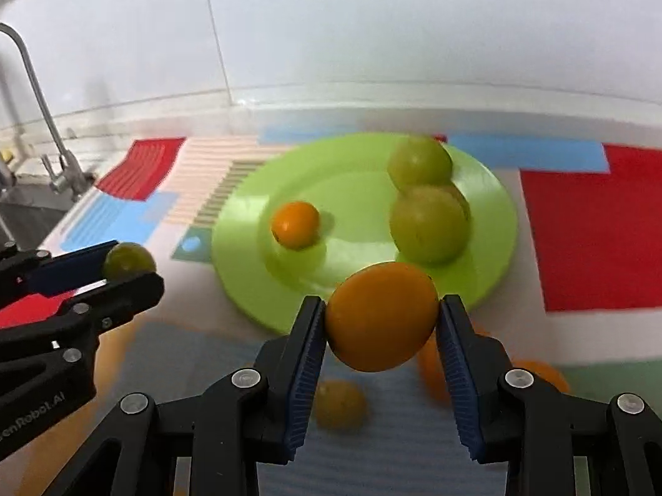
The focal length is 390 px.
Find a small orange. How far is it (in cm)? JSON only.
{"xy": [297, 219], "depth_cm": 25.6}
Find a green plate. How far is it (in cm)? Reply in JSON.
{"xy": [338, 174], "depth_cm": 33.0}
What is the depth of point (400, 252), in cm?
26.0
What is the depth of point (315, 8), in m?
0.318
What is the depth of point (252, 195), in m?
0.301
